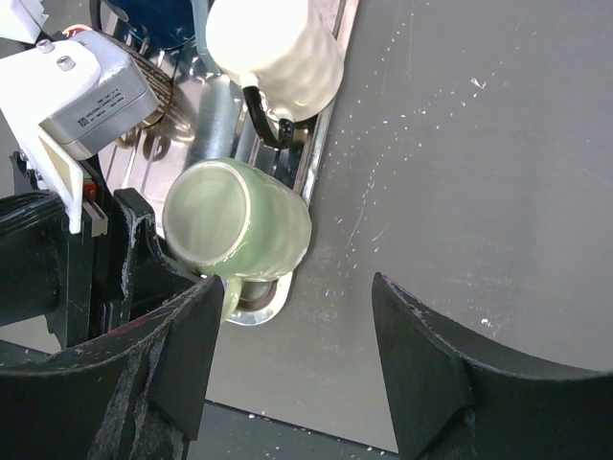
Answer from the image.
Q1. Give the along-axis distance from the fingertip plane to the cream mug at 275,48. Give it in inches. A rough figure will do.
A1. 7

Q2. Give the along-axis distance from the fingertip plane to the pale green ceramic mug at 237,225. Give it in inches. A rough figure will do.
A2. 3

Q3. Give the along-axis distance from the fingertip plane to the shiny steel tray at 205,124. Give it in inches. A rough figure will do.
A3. 9

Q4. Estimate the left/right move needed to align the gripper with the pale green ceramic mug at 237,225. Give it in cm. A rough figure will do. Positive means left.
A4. 4

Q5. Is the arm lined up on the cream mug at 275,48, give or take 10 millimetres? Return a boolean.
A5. False

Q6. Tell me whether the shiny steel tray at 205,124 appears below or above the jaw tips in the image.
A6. Above

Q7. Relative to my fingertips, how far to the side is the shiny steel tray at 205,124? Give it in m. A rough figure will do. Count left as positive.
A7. 0.09

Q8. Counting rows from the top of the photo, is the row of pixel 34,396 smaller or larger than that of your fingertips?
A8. Larger

